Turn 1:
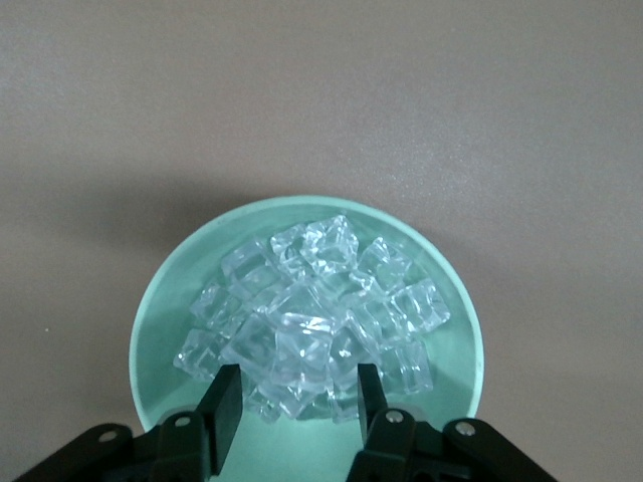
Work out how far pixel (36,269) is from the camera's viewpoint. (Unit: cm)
Around 19.3 cm

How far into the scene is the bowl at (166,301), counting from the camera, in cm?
Around 15.6 cm

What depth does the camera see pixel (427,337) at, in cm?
Around 16.5 cm

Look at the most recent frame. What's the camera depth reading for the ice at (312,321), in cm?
Around 17.2 cm

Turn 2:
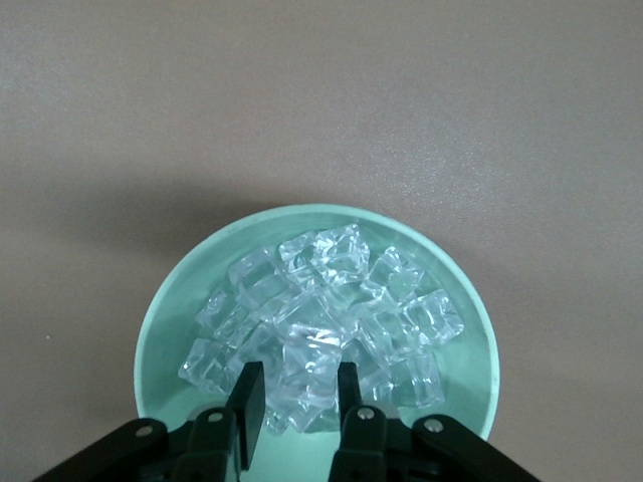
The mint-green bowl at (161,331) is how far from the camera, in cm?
Around 14.8 cm

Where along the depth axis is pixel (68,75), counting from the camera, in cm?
Around 17.7 cm

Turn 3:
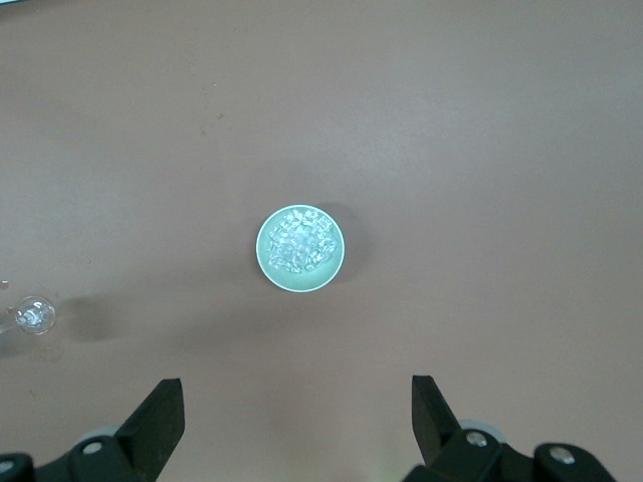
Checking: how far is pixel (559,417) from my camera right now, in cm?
Around 66.5 cm

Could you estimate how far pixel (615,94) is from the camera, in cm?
Around 59.5 cm

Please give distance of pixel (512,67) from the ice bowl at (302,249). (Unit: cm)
Around 43.1 cm

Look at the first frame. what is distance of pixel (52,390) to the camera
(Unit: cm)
Around 20.1 cm

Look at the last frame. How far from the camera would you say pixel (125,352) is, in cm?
Around 67.5 cm

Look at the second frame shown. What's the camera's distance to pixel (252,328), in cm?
Around 17.0 cm

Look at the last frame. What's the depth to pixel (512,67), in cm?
Around 59.5 cm

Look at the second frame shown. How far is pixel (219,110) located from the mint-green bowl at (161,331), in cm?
Around 10.1 cm

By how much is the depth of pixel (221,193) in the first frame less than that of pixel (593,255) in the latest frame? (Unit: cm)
43.9 cm

